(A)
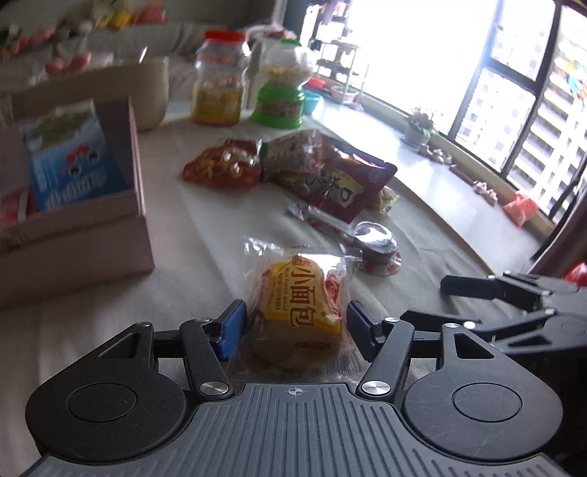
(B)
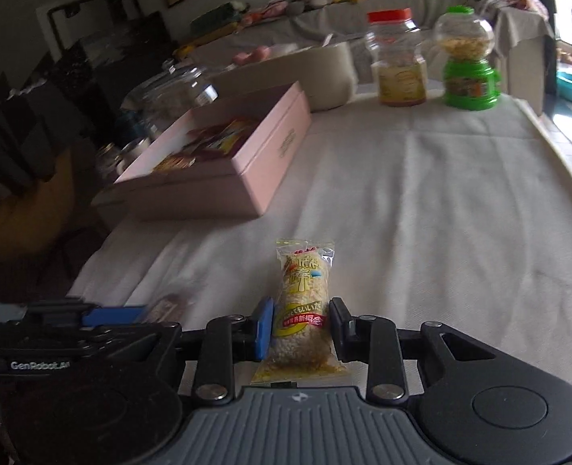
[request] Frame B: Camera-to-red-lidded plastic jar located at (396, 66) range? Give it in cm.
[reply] 35.6 cm.
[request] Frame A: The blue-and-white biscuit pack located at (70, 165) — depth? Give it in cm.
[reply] 17.7 cm.
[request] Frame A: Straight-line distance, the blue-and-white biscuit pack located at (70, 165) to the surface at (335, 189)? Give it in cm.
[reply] 25.7 cm.
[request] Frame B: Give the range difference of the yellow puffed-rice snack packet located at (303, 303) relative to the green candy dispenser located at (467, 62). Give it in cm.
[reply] -17.9 cm.
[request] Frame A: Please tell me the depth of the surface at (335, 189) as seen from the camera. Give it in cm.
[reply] 26.5 cm.
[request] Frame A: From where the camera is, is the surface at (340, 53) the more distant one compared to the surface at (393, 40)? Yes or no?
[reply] Yes.
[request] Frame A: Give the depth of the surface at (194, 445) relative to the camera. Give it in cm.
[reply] 4.1 cm.
